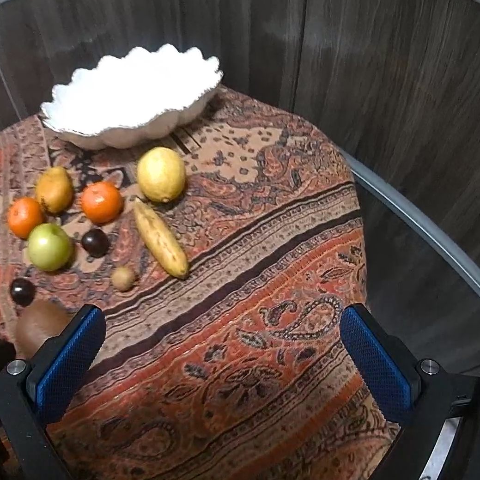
Input: How wide must the gripper open to fit around the banana?
A. 15 mm
B. 26 mm
Output: B
Input: How wide must the gripper open to fit around the lemon at <160, 170>?
A. 28 mm
B. 52 mm
Output: B
Input: Guess how far the lemon at <160, 170> is from the lens.
A. 281 mm
B. 149 mm
Output: A
Input: Find which of the banana and the white scalloped bowl lies farther from the camera.
A. the white scalloped bowl
B. the banana
Output: A
